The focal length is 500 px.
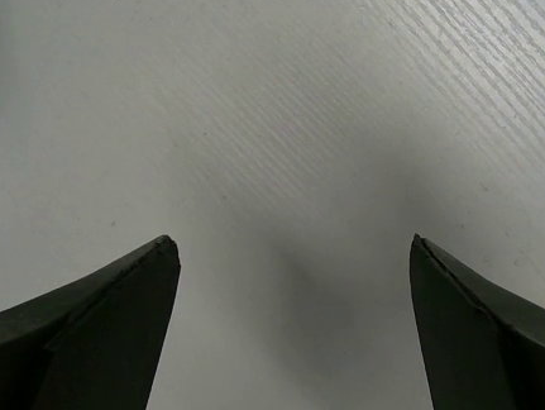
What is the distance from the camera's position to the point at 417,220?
239 millimetres

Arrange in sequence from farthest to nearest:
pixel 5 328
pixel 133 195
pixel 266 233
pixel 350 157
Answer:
pixel 133 195 > pixel 266 233 > pixel 350 157 > pixel 5 328

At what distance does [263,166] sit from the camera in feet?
0.85

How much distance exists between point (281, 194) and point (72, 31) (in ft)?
0.48

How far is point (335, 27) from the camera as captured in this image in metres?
0.23

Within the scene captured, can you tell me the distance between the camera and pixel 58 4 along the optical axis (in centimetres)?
27.5

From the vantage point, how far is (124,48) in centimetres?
26.9

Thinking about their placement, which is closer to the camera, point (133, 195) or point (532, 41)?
point (532, 41)

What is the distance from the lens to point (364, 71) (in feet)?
0.76

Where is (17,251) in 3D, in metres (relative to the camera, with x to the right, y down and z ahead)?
(-0.158, 0.029, 0.321)

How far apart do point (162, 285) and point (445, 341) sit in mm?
76

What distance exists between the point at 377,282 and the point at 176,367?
0.442 ft

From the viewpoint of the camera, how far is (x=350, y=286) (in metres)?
0.26

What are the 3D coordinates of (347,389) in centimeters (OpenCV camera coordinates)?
(4.1, 10.1, 27.1)

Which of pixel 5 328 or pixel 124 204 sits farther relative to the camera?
pixel 124 204

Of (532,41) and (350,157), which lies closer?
(532,41)

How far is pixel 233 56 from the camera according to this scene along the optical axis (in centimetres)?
25.1

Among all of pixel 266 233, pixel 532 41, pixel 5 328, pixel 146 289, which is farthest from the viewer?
pixel 266 233

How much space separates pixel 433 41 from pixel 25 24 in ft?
0.73

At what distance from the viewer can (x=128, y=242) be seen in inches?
11.58

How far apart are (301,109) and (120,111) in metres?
0.10

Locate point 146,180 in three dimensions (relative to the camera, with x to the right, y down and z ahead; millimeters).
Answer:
(-70, -14, 282)

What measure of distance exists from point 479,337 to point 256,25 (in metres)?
0.20
